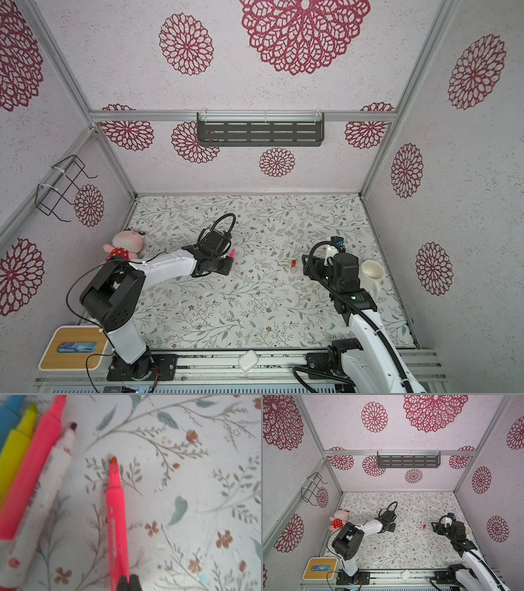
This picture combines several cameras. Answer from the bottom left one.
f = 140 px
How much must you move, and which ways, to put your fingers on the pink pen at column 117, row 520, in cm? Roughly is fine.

left 1; up 3; forward 3

